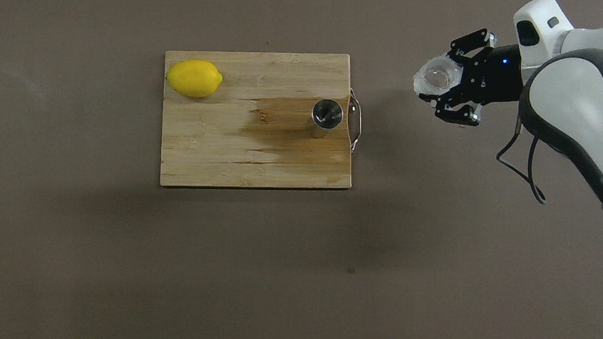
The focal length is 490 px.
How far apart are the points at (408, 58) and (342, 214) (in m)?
0.313
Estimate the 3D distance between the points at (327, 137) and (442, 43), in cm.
28.2
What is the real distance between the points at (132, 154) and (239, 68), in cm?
24.7
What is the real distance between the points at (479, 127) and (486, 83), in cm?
27.5
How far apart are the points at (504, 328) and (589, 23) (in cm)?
58.7
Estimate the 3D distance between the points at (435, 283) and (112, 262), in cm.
56.2
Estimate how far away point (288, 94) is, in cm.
87.4
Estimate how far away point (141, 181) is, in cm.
86.3
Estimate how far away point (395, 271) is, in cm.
85.3
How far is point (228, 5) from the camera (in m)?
0.920
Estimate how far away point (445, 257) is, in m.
0.855
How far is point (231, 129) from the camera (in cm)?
86.2
